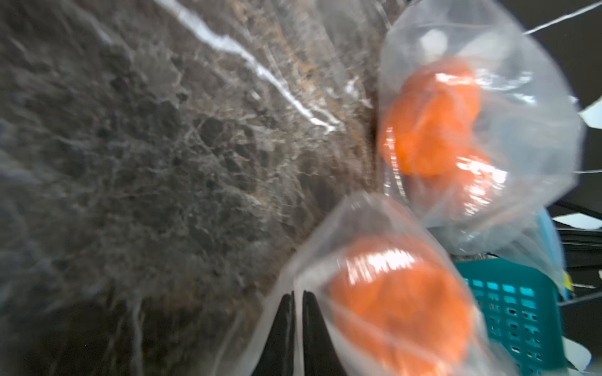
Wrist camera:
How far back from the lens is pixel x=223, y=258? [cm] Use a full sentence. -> From the viewpoint of this photo, pixel x=223, y=258 is 9.7 cm away.
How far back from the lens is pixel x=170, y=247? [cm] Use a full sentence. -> From the viewpoint of this photo, pixel x=170, y=247 is 8.3 cm away.
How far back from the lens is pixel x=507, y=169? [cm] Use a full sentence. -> From the viewpoint of this photo, pixel x=507, y=169 is 16.4 cm away.
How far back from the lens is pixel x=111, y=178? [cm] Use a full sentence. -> From the viewpoint of this photo, pixel x=111, y=178 is 7.4 cm away.
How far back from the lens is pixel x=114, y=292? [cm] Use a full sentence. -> From the viewpoint of this photo, pixel x=114, y=292 is 7.1 cm away.
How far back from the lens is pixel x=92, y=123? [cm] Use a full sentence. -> From the viewpoint of this photo, pixel x=92, y=123 is 7.1 cm away.
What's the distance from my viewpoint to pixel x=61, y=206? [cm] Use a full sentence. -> The camera is separated from pixel x=61, y=206 by 6.5 cm.
